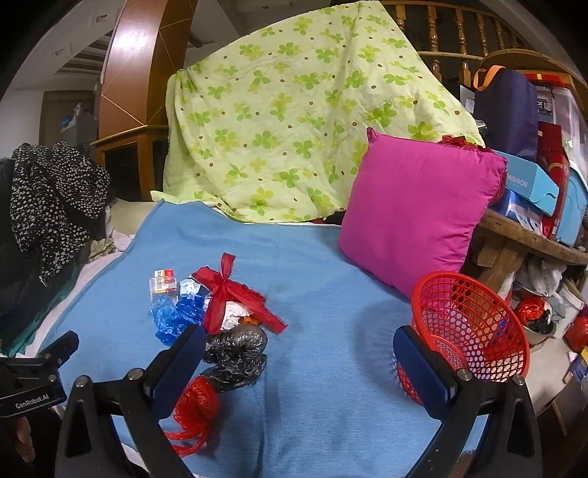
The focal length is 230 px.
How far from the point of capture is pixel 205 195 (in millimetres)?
995

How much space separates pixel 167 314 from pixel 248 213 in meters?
0.677

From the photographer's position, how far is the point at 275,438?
220 mm

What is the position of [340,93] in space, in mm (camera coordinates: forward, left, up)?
(794, -189, 739)

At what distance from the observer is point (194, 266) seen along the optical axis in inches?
21.74

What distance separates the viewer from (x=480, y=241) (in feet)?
1.449

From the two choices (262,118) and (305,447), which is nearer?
(305,447)

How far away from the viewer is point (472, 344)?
0.317 meters

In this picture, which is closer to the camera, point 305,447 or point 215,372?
point 305,447

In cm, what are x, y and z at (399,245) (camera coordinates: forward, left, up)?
(44.0, -21.4, 2.9)

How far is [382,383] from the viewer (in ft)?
0.974

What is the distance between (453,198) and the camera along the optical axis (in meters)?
0.342

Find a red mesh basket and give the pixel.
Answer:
(474,324)

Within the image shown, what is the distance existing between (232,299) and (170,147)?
104.8 centimetres

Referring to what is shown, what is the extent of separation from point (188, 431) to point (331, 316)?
325 mm

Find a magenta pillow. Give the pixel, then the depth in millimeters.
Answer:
[415, 210], 405 millimeters

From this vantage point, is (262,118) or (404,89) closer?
(404,89)

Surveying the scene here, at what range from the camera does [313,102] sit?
35.55 inches

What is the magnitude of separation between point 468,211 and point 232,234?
662mm
